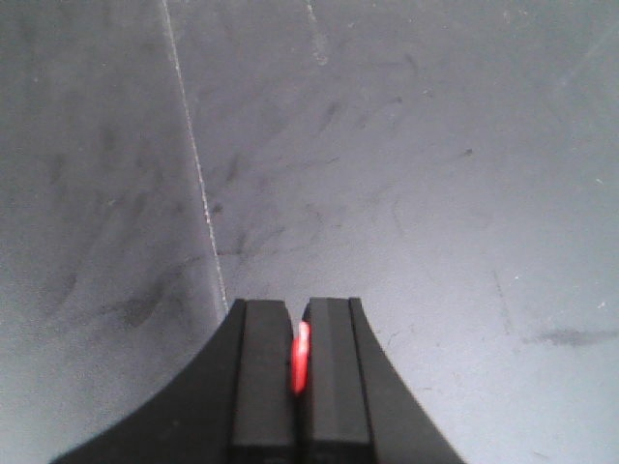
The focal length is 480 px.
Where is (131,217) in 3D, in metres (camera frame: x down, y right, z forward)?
(0.003, -0.073, 0.206)

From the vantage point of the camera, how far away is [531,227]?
0.766ft

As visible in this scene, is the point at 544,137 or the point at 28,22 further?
the point at 544,137

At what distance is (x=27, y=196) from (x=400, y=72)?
181 millimetres

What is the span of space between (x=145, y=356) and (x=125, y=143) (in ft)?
0.30

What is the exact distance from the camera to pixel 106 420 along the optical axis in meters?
0.19

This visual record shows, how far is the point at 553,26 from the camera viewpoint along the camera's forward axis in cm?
26.0

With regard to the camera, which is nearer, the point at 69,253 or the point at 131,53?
the point at 69,253

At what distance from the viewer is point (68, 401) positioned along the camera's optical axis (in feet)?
0.62

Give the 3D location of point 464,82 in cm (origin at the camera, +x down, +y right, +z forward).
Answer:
(-6.5, 8.4, 24.5)

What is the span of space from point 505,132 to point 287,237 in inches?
4.86

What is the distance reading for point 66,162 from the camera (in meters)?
0.21

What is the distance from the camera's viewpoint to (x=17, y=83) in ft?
0.69

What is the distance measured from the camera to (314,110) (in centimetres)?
23.0

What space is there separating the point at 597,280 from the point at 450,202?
0.08 m

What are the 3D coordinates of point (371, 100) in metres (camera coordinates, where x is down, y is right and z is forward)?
(-0.054, 0.035, 0.235)

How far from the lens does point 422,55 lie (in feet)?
0.80

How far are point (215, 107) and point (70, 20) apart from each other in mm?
77

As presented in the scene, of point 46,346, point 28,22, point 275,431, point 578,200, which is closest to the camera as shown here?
point 275,431

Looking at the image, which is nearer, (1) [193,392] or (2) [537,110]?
(1) [193,392]

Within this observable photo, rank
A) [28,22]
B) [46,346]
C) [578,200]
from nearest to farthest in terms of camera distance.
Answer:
[46,346], [28,22], [578,200]

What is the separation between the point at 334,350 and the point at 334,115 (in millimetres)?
160

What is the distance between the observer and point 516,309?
0.734 feet
